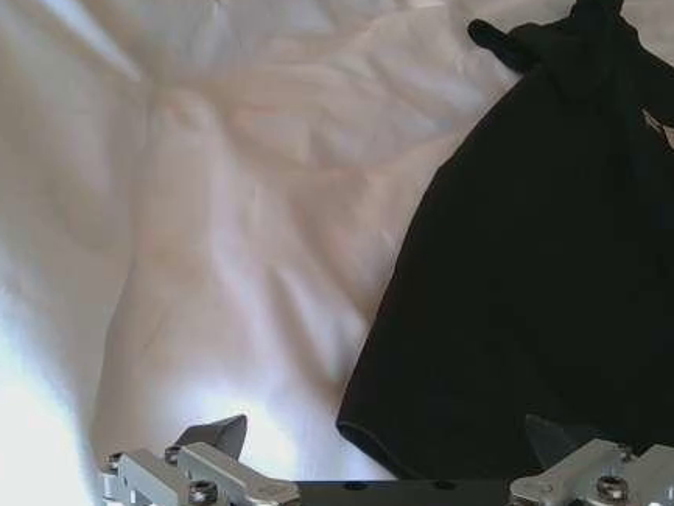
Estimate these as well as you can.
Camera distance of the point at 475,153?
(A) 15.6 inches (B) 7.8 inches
A
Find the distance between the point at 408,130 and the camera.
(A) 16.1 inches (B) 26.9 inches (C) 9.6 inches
A
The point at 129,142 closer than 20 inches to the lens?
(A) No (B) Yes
B
